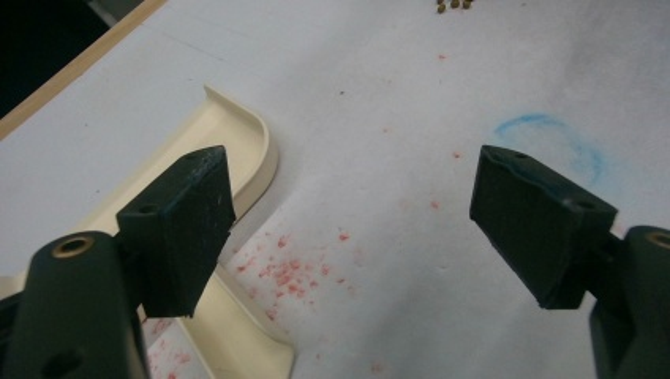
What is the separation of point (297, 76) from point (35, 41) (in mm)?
1667

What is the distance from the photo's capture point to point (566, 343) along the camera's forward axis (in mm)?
122

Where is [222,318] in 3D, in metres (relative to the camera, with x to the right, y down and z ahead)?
(-0.054, 0.062, 0.164)

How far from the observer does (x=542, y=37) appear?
19.1 centimetres

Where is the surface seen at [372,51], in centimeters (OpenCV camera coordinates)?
(2.5, -9.2, 22.8)

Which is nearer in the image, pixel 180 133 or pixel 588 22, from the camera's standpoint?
pixel 588 22

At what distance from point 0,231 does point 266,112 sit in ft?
0.712

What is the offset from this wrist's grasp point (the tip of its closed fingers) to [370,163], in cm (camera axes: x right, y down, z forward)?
(1.4, -1.0, 7.6)

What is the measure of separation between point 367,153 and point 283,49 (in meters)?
0.125

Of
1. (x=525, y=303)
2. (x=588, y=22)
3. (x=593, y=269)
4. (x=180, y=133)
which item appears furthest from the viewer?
(x=180, y=133)

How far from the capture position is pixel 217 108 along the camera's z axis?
9.37 inches

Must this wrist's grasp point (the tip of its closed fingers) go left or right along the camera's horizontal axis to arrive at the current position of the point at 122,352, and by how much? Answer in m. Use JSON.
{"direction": "left", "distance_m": 0.036}

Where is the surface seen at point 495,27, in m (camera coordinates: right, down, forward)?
(0.096, -0.098, 0.205)

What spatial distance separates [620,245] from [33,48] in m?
1.875

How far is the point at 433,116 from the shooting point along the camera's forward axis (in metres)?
0.187

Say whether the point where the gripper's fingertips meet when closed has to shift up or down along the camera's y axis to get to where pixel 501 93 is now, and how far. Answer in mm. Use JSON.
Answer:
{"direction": "up", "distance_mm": 46}

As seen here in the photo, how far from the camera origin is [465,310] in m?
0.137

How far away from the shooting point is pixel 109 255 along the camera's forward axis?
69 mm

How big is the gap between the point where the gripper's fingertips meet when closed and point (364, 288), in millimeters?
67

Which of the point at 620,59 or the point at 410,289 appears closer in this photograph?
the point at 410,289

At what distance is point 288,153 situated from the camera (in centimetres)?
20.5

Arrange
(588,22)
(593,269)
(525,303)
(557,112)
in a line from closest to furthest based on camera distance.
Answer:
(593,269)
(525,303)
(557,112)
(588,22)

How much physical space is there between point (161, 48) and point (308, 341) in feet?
0.984

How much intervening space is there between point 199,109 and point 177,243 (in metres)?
0.191

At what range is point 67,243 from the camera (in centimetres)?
7.3

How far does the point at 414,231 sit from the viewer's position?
15.9 centimetres

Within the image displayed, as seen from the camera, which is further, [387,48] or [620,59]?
[387,48]
